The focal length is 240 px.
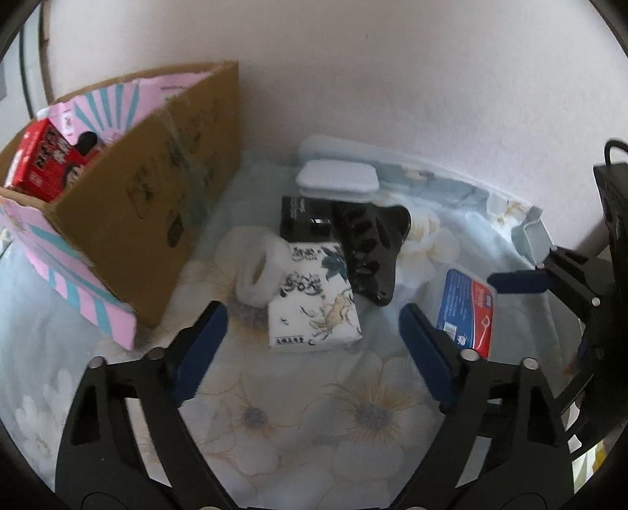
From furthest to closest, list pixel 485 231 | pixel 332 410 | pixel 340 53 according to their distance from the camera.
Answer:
pixel 485 231 > pixel 340 53 > pixel 332 410

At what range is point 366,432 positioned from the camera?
0.288 ft

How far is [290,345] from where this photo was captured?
0.103m

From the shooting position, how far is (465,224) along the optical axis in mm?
189

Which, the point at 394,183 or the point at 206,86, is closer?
the point at 206,86

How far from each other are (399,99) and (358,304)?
156mm

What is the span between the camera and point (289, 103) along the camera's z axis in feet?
0.540

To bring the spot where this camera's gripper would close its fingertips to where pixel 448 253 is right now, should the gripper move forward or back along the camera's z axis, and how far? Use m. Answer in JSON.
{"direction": "forward", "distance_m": 0.034}

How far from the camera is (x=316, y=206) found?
0.485 feet

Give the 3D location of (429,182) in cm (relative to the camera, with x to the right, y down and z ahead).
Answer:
(10.5, -6.4, 19.5)

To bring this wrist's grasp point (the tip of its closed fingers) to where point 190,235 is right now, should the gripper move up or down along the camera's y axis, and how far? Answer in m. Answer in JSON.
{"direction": "up", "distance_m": 0.045}

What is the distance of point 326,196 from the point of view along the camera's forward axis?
157 millimetres

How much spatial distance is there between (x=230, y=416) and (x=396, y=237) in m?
0.138

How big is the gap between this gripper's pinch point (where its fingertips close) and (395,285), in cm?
5.3

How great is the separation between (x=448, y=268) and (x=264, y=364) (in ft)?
0.451

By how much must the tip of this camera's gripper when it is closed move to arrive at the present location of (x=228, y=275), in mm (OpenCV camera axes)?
(-49, -22, 1)

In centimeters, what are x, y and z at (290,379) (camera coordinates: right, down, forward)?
(-1.1, 5.9, 10.1)

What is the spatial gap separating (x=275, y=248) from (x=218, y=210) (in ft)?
0.231

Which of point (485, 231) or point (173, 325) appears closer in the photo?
point (173, 325)

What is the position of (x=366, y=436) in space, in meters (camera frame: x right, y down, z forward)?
(0.024, 0.085, 0.086)

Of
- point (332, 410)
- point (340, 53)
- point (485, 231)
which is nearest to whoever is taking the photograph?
point (332, 410)

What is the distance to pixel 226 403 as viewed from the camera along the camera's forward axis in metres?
0.090

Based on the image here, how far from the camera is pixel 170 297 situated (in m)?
0.118

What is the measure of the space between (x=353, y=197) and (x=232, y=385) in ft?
0.448

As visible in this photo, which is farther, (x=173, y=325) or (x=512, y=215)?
(x=512, y=215)

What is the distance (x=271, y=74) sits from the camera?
0.481 feet

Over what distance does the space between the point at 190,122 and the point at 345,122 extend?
0.394 ft
